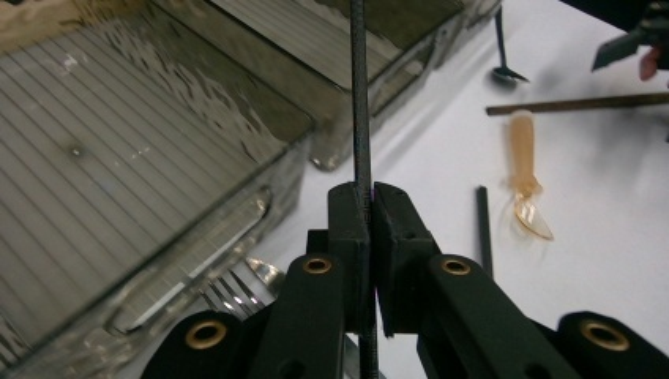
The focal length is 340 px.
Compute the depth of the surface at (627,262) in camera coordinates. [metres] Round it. 0.25 m
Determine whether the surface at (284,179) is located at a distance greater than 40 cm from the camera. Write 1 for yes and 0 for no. 0
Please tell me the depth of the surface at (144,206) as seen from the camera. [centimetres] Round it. 21 cm
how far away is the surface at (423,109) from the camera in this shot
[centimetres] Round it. 30 cm
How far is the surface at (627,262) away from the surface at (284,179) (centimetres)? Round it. 26 cm
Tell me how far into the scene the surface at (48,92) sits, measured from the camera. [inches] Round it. 9 in
